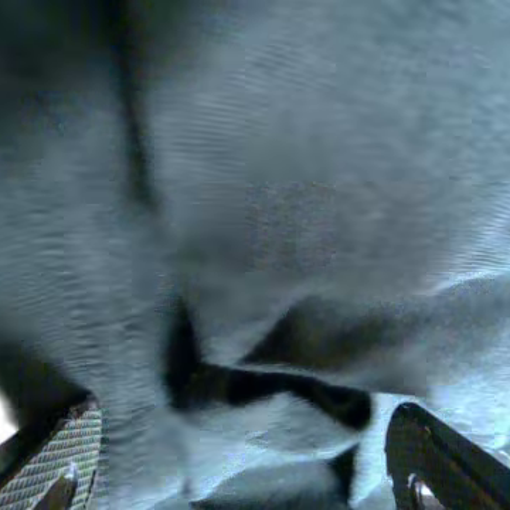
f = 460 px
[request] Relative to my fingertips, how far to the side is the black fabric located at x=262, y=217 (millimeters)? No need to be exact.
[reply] 4 millimetres right
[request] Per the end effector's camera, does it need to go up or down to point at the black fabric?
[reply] up
